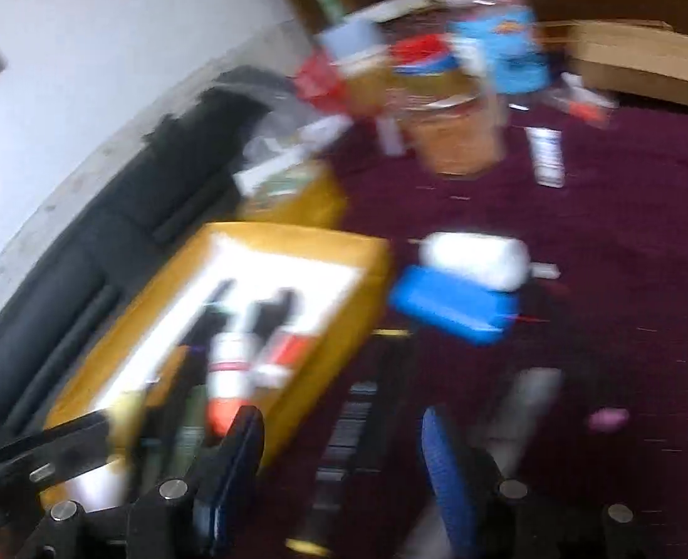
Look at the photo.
Please give distance of the point at (203, 62) from the tray @ (274, 245). Measure in cm.
It comes to 143.3cm.
Report the point-to-point distance between the point at (199, 91) and the point at (290, 266). Measure in cm.
139.0cm
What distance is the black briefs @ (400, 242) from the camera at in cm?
I don't see any black briefs in this image.
